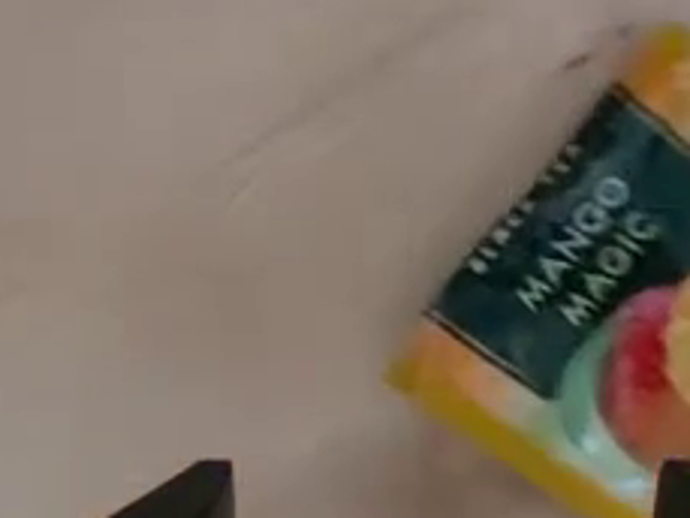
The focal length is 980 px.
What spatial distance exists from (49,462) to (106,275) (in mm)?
32

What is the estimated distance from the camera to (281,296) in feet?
0.487

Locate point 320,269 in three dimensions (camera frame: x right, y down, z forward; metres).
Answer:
(-0.004, 0.002, 0.147)

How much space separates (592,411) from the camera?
14.8cm

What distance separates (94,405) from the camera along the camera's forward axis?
15.2cm

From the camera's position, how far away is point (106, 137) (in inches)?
5.68

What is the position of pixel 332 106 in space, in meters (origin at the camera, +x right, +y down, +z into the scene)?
(-0.002, -0.022, 0.143)

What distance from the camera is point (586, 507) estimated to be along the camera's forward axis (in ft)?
0.493

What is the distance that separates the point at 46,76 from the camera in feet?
0.469

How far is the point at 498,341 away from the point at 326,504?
38mm

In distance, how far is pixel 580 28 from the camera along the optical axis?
14.1 cm

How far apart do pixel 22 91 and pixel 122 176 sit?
1.9cm

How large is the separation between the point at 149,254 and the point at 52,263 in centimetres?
1.5

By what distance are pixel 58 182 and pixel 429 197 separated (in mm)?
55

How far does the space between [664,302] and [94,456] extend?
0.299 feet

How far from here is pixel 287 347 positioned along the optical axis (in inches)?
5.89

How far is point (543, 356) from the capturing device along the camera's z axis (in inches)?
5.79

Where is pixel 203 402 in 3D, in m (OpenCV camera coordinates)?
(-0.022, 0.023, 0.151)
